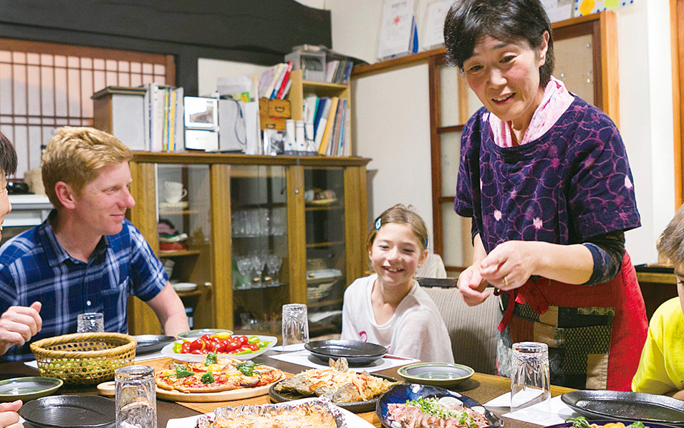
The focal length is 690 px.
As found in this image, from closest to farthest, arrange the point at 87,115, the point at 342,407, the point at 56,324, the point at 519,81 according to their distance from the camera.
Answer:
the point at 342,407 → the point at 519,81 → the point at 56,324 → the point at 87,115

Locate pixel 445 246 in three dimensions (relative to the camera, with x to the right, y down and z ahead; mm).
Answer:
(636, 204, 4249)

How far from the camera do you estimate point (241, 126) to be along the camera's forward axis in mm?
4166

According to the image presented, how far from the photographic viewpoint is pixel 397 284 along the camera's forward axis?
237 centimetres

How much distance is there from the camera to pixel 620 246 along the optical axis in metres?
1.61

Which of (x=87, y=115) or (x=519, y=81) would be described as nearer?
(x=519, y=81)

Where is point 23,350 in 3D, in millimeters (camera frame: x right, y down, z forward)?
(-930, 399, 1987)

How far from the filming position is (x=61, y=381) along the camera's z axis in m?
1.53

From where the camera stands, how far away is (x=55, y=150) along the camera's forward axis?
2182mm

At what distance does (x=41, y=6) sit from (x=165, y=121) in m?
0.90

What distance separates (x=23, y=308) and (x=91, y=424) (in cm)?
55

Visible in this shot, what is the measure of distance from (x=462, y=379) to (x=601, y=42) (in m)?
2.36

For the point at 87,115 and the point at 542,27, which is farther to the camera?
the point at 87,115

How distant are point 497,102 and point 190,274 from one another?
283 cm

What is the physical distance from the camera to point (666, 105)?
10.8 ft

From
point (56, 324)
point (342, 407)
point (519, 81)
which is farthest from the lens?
point (56, 324)

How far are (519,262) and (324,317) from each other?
307 cm

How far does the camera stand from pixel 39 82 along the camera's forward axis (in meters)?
3.80

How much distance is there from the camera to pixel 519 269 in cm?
143

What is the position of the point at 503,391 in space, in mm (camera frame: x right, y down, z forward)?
(355, 389, 1510)

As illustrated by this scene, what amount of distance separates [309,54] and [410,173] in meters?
1.00

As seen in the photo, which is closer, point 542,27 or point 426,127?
point 542,27

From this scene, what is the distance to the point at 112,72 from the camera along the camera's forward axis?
4.08m
